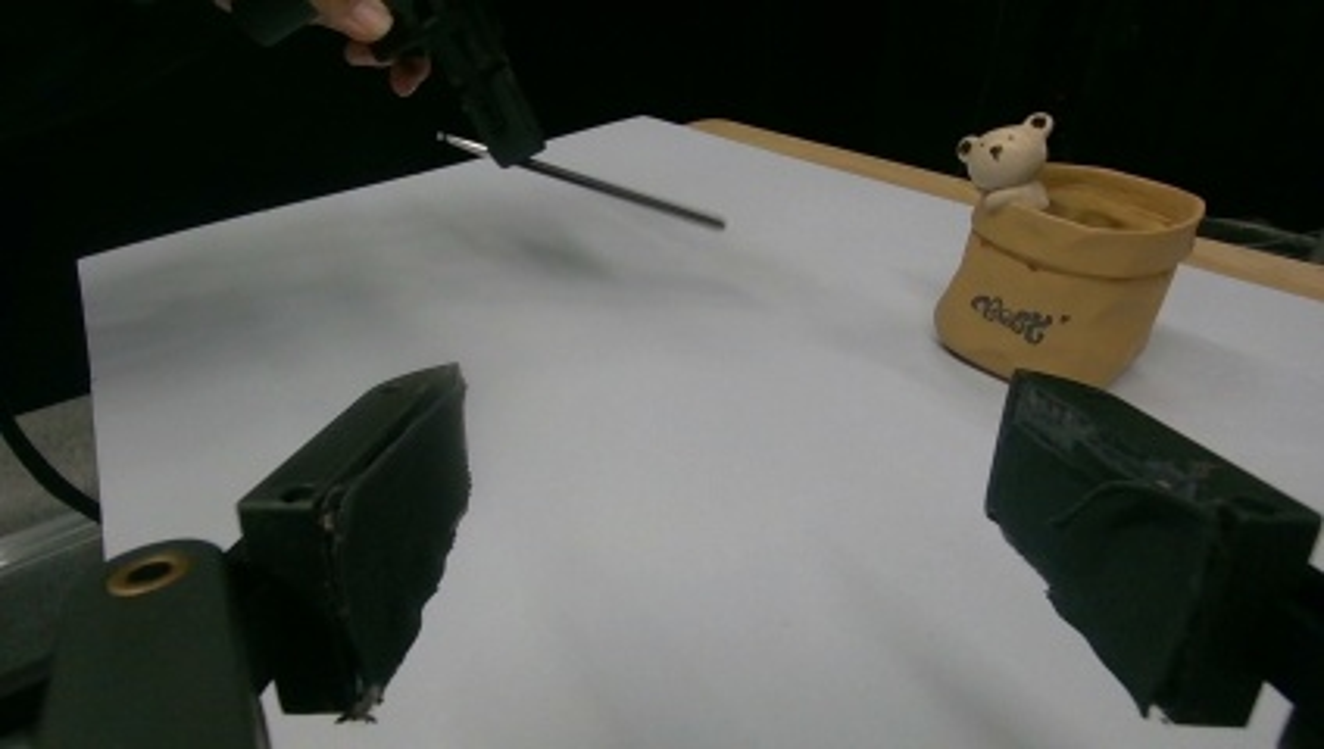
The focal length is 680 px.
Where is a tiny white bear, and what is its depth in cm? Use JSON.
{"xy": [1003, 154], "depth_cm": 25.7}
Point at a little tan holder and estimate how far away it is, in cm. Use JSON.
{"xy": [1050, 304], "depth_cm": 26.3}
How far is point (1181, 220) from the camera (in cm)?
26.0
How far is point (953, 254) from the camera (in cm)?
40.2
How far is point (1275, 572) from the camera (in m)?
0.061
